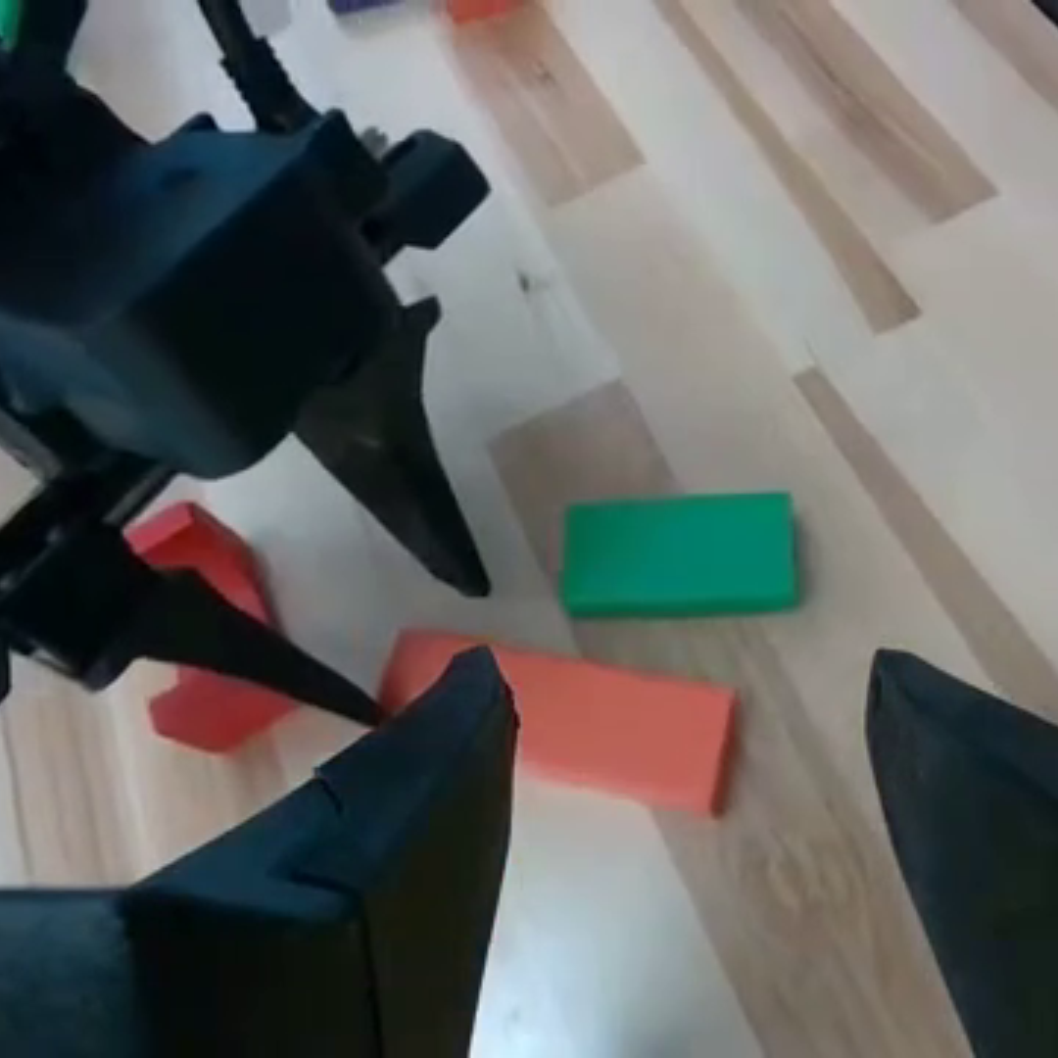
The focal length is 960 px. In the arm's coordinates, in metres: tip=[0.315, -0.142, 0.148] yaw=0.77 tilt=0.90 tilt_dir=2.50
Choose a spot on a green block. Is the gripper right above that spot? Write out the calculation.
Green block: pixel (683, 556)
Going straight down, the gripper lands at: (761, 902)
Gap right in the image ≈ -0.012 m
Gap up in the image ≈ 0.081 m
Image right, in the arm's axes = (cos(yaw), sin(yaw)) = (cos(0.77), sin(0.77)) = (0.718, 0.696)
Image up, in the arm's axes = (-sin(yaw), cos(yaw)) = (-0.696, 0.718)
Move = gap right · image right + gap up · image up = -0.012 · (0.718, 0.696) + 0.081 · (-0.696, 0.718) = (-0.065, 0.050) m
New position = tip + move = (0.315, -0.142) + (-0.065, 0.050) = (0.250, -0.092) m
Length of the move = √((-0.065)² + 0.050²) = 0.082 m
Lined up (within 0.02 m)? 0.082 ≥ 0.02, so no
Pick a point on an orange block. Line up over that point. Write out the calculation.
Orange block: pixel (624, 730)
Going straight down, the gripper lands at: (761, 902)
Gap right in the image ≈ -0.028 m
Gap up in the image ≈ 0.037 m
Image right, in the arm's axes = (cos(yaw), sin(yaw)) = (cos(0.77), sin(0.77)) = (0.718, 0.696)
Image up, in the arm's axes = (-sin(yaw), cos(yaw)) = (-0.696, 0.718)
Move = gap right · image right + gap up · image up = -0.028 · (0.718, 0.696) + 0.037 · (-0.696, 0.718) = (-0.046, 0.007) m
New position = tip + move = (0.315, -0.142) + (-0.046, 0.007) = (0.269, -0.135) m
Length of the move = √((-0.046)² + 0.007²) = 0.047 m
Lined up before moving (within 0.02 m)? 0.047 ≥ 0.02, so no
